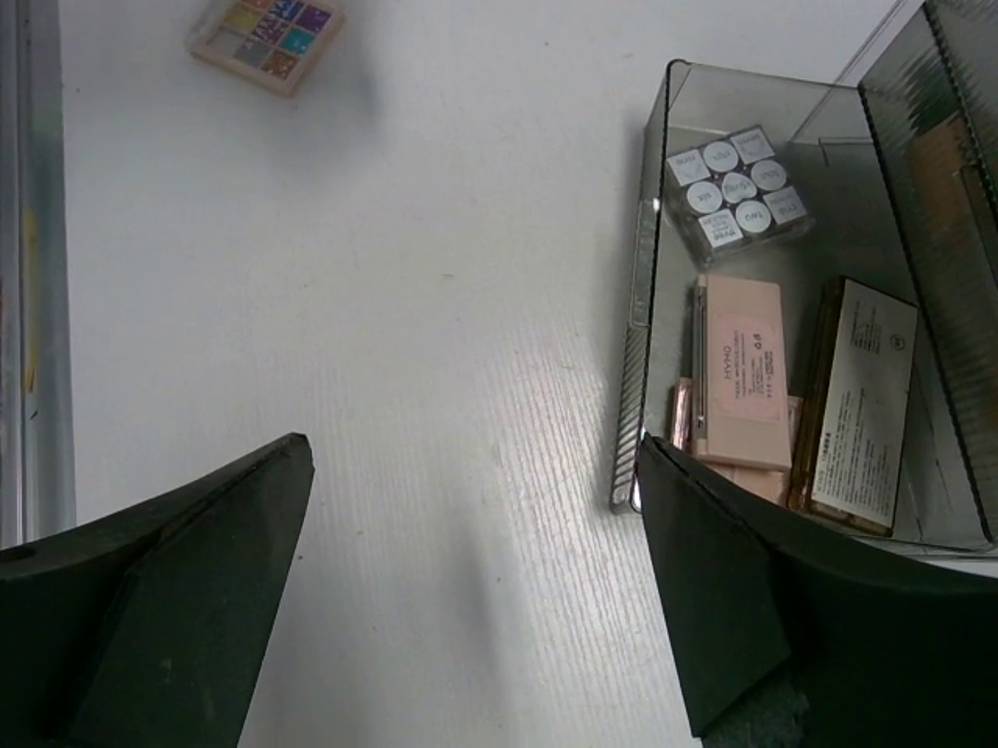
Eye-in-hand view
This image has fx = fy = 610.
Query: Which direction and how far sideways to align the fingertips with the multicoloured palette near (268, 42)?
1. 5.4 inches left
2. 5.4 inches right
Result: 1. 5.4 inches left
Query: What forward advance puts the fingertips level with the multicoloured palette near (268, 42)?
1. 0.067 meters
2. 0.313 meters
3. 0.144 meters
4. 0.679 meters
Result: 2. 0.313 meters
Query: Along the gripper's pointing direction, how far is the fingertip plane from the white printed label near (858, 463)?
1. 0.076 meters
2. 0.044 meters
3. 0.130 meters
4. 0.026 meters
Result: 1. 0.076 meters
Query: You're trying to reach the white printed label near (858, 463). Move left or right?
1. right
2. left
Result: 1. right
